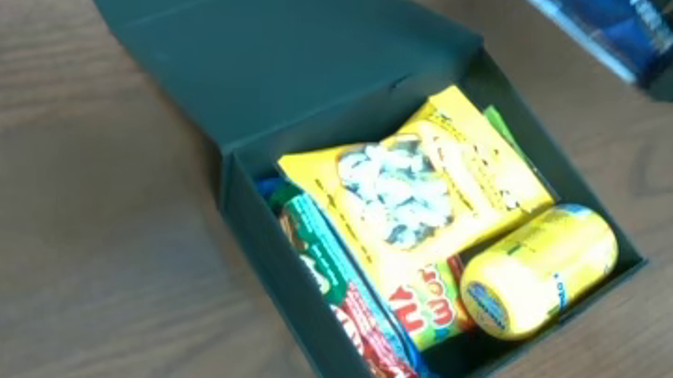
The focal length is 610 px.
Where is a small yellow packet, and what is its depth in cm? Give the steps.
Location: (417, 193)
Edges: (393, 134), (452, 256)
Size in pixels = sqrt((452 - 393)^2 + (256 - 134)^2) = 136 px
True size: about 9.1 cm
Depth = focal length * true size / size in pixels = 610 * 9.1 / 136 = 40.8 cm
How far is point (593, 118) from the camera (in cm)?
51.2
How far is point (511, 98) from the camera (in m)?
0.41
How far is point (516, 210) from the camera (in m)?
0.41
